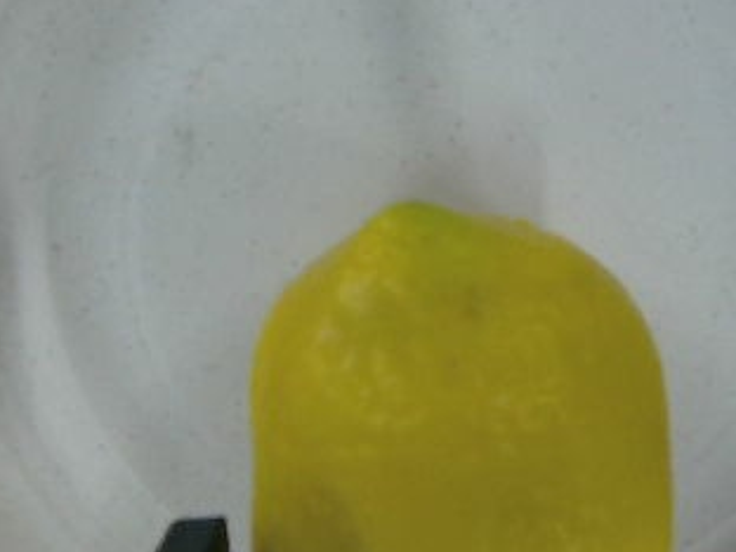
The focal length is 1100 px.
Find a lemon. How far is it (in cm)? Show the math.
Pixel: (463, 484)
Edge pixels: (255, 455), (666, 455)
Apparent size = 666 - 255 = 411 px
Physical size ≈ 5.5 cm
Depth = focal length × physical size / apparent size = 1100 × 5.5 / 411 = 14.7 cm
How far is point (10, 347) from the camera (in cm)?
18.4
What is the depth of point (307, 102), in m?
0.18
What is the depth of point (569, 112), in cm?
18.6
